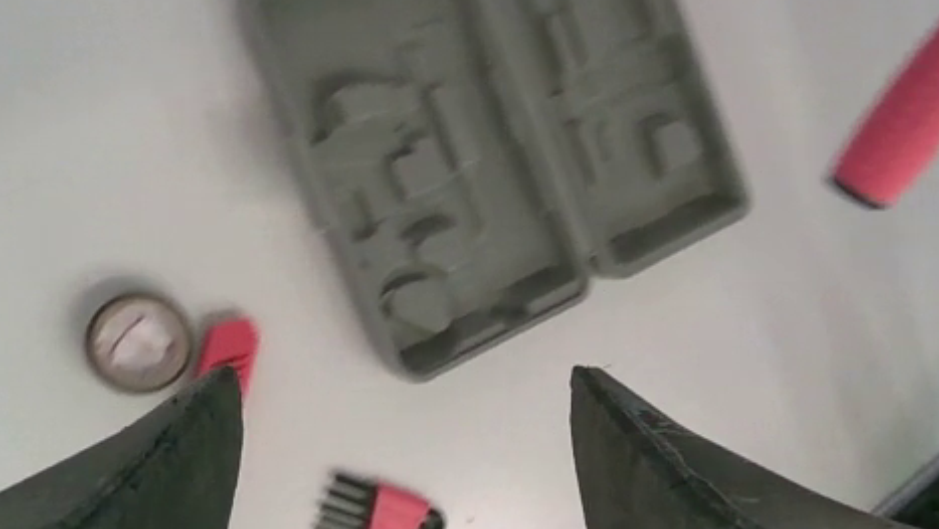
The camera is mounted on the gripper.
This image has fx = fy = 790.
- fingertip approach distance the grey tool case at (501, 123): 242 mm
- the grey tool case at (501, 123) L/R of the gripper: right
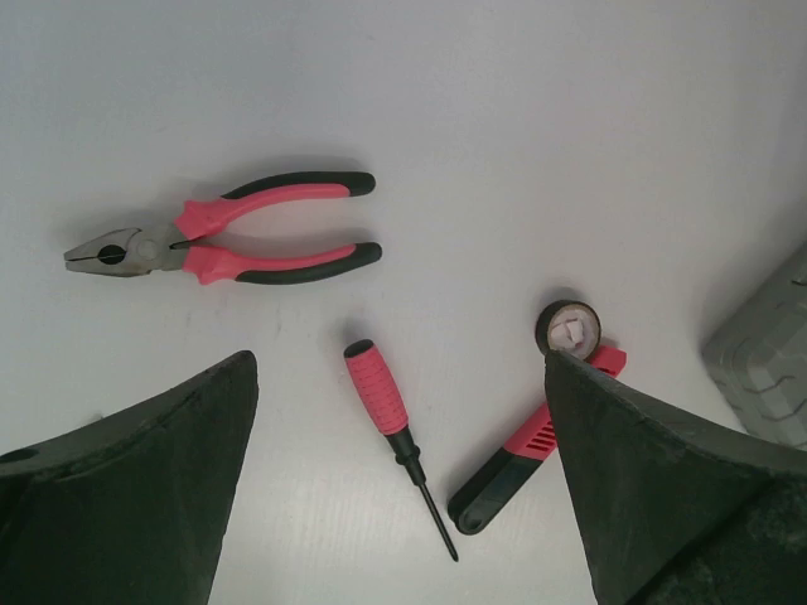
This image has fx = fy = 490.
- fingertip approach distance the pliers at (124, 252): 96 mm
- the pliers at (124, 252) L/R of the gripper: left
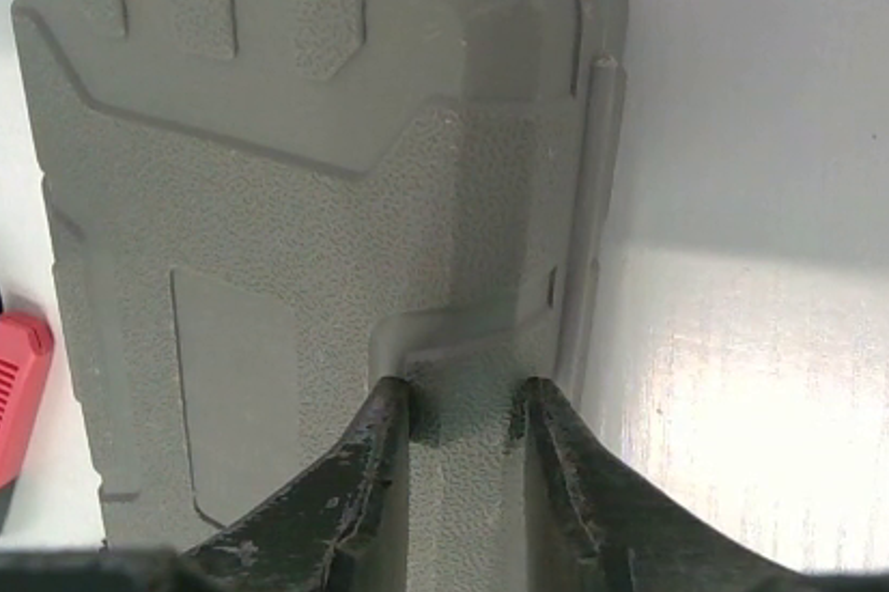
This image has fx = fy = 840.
- fingertip approach distance the grey case at (326, 117): 26 mm
- the grey case at (326, 117) L/R of the gripper: left
